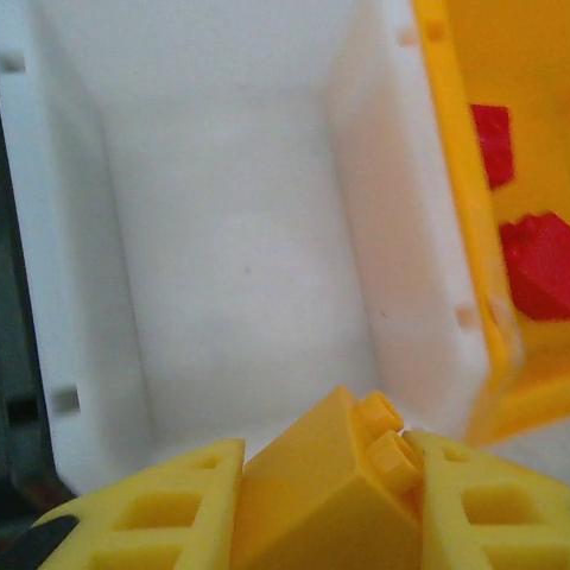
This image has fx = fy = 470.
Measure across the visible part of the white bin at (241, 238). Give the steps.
Physical span ~ 11.8 cm
Opposite edges: (24, 248), (447, 182)
Apparent span = sqrt((447 - 24)**2 + (248 - 182)**2) = 428 px
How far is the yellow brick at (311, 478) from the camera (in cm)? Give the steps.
Physical span ~ 2.7 cm
Opposite edges: (244, 478), (420, 478)
Apparent span = 420 - 244 = 176 px
Depth = focal length * physical span / apparent span = 470 * 2.7 / 176 = 7.2 cm
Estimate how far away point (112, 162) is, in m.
0.197
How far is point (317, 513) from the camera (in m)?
0.068
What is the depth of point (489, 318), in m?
0.139
